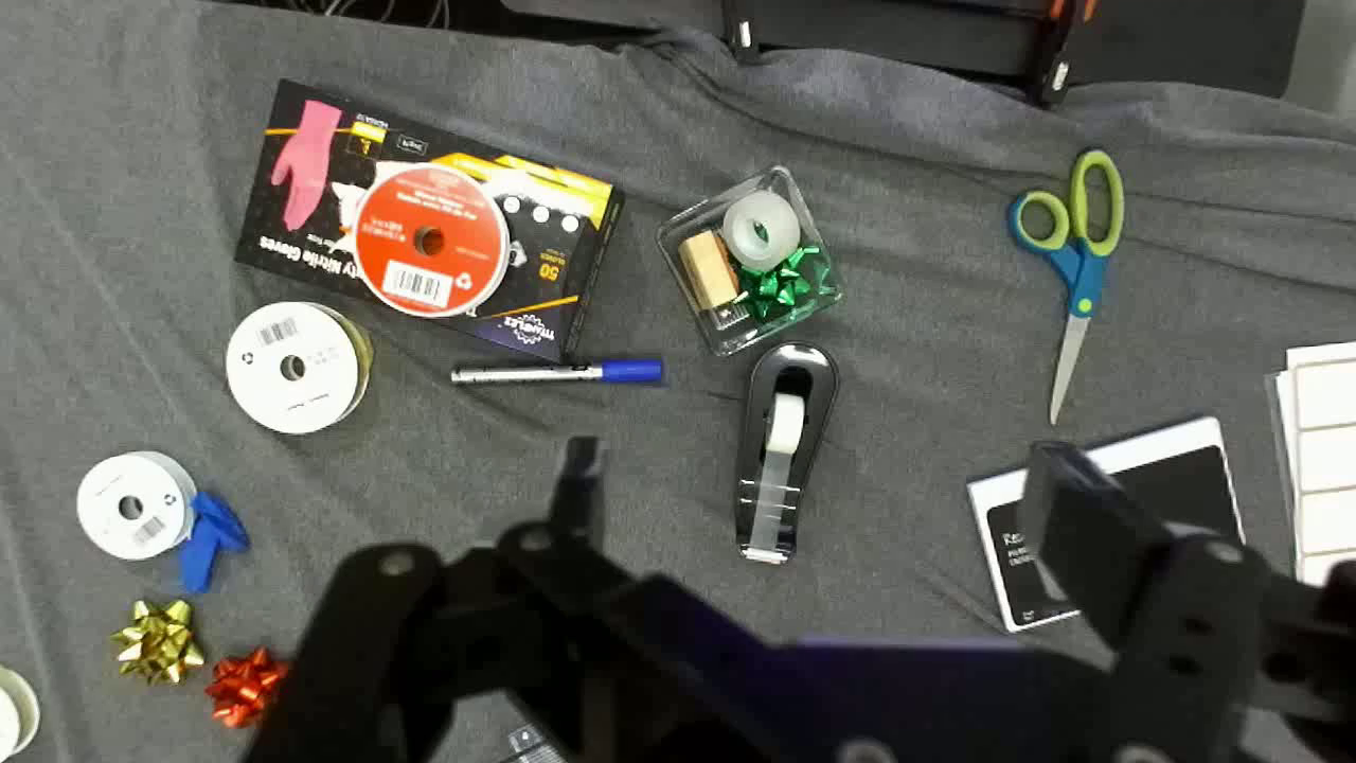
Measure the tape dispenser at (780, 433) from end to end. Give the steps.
Actual size ~ 16.2 cm
Edges: (750, 558), (803, 343)
Size in pixels = sqrt((803 - 750)**2 + (558 - 343)**2) = 221 px
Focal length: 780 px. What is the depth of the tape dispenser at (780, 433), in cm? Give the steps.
Distance from the camera = focal length * actual size / size in pixels = 780 * 16.2 / 221 = 57.2 cm
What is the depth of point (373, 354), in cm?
61.4
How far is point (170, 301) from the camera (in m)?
0.611
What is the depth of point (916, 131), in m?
0.590
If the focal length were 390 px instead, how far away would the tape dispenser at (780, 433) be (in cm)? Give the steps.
Distance from the camera = focal length * actual size / size in pixels = 390 * 16.2 / 221 = 28.6 cm
